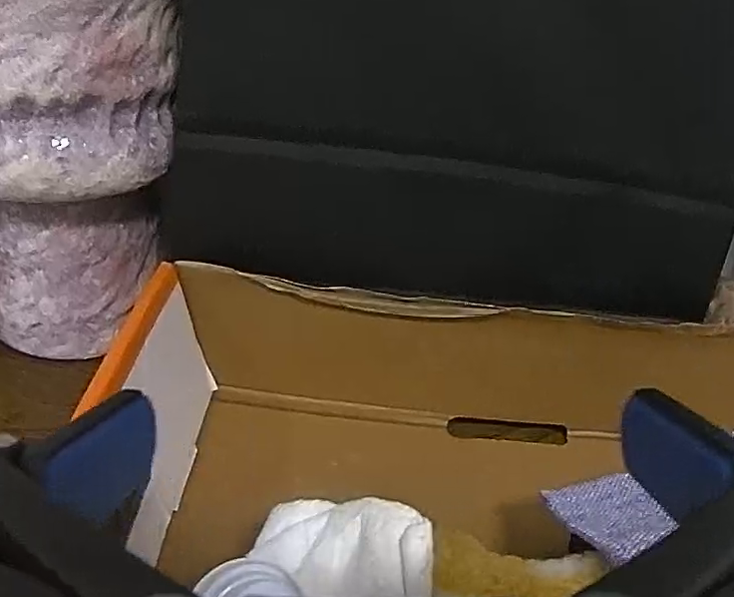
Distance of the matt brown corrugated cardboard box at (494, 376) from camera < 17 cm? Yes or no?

no

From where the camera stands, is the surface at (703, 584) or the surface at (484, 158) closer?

the surface at (703, 584)

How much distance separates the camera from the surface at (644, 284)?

32.5 cm

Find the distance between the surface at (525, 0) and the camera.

26.9 cm

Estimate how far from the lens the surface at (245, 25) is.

27.7 cm

